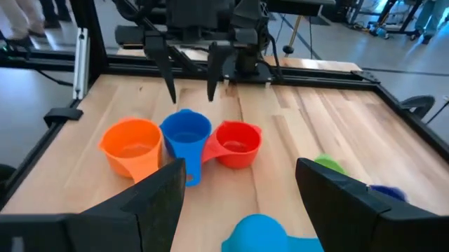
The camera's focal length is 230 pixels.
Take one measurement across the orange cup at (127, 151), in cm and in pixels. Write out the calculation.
True size ≈ 8.6 cm
Opposite edges: (109, 163), (160, 132)
Size in the image = √((160 − 109)² + (163 − 132)²) = 60 px
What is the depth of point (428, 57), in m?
3.291
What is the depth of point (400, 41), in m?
3.750
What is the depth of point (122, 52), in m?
0.624
